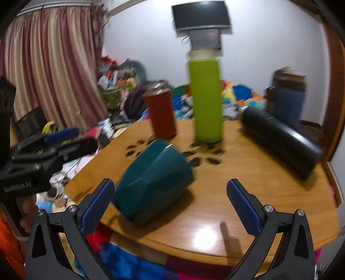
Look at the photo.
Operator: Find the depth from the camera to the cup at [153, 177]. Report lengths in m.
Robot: 0.124 m
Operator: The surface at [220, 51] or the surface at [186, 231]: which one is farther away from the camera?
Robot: The surface at [220, 51]
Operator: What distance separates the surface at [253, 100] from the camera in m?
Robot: 0.706 m
